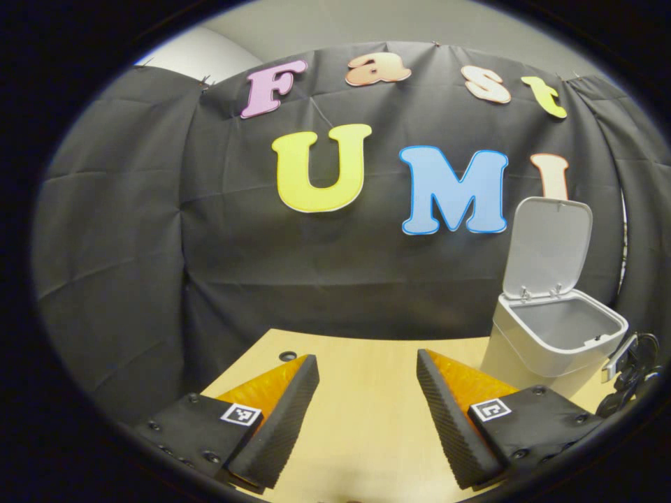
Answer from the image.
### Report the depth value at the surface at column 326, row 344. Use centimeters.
It's roughly 70.6 cm from the lens.

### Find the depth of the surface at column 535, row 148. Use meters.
It's 0.561 m away.

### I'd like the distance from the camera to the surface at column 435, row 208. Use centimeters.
It's 69.3 cm away.

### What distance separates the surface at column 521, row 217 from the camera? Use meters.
I'd estimate 0.292 m.

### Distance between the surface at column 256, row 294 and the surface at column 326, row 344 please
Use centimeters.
I get 36.6 cm.

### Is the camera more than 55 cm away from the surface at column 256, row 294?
yep

